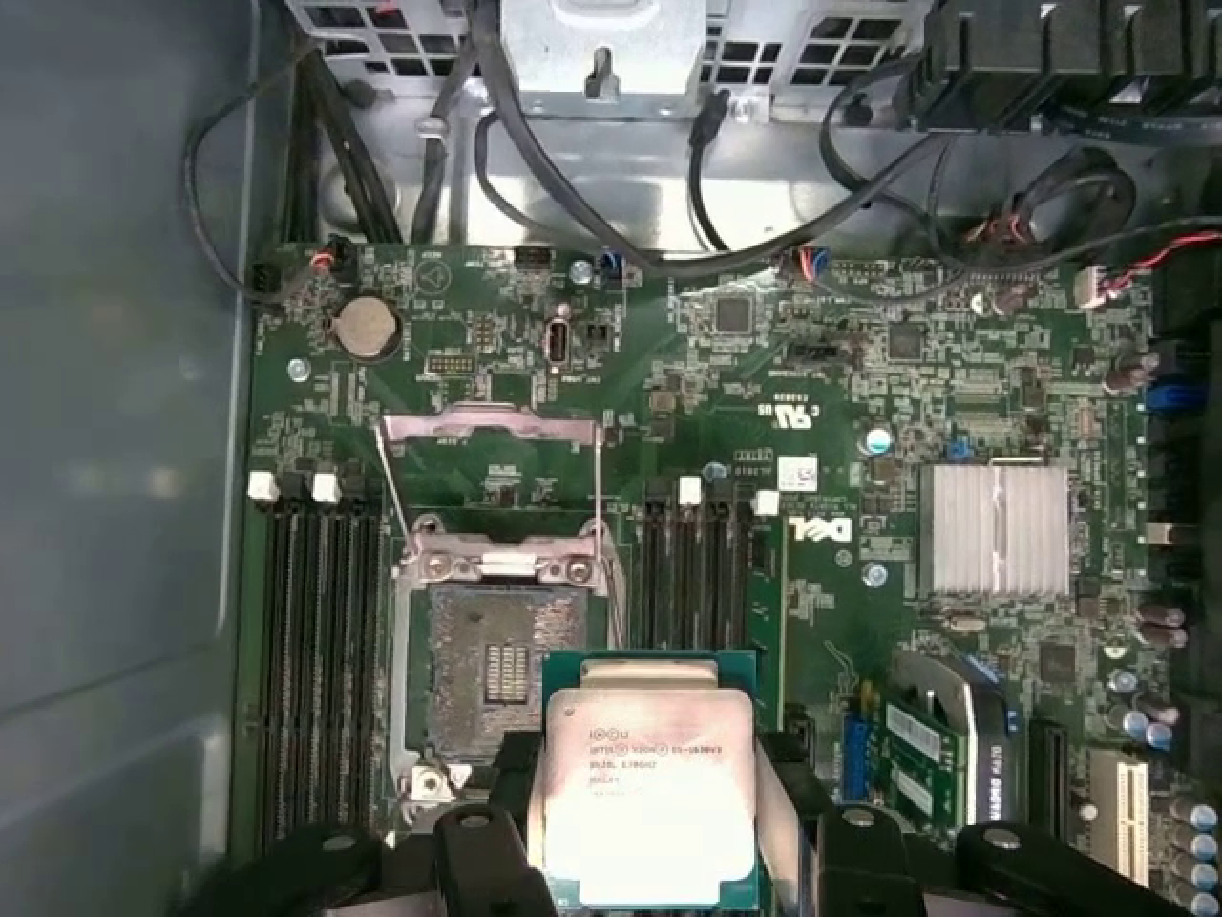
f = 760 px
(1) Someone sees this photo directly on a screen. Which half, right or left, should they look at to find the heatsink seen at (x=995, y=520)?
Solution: right
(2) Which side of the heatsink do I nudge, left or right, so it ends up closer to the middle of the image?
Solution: right
